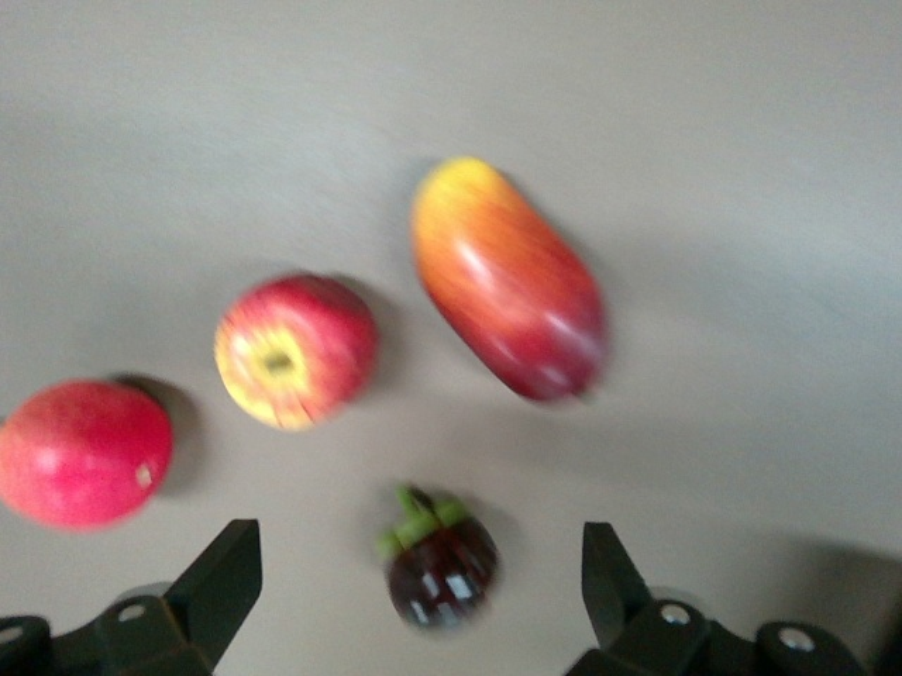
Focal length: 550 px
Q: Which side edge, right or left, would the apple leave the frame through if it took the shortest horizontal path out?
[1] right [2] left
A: 2
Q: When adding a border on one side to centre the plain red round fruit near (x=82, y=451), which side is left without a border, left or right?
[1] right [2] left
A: 1
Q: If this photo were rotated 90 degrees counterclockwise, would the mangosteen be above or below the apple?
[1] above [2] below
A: 1
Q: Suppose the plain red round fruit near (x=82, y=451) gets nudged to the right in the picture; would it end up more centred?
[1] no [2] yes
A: 2
